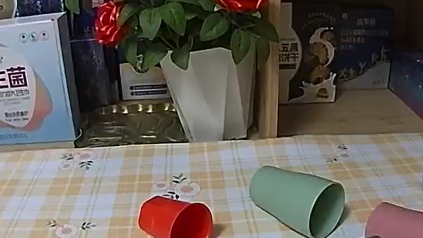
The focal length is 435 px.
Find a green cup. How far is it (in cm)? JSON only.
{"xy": [298, 200], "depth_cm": 48.5}
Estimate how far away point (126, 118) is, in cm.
88.5
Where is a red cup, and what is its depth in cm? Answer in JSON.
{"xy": [176, 225], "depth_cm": 48.4}
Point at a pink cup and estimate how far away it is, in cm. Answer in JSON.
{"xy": [416, 234], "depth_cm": 41.8}
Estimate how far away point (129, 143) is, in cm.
78.6
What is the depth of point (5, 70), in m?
0.721
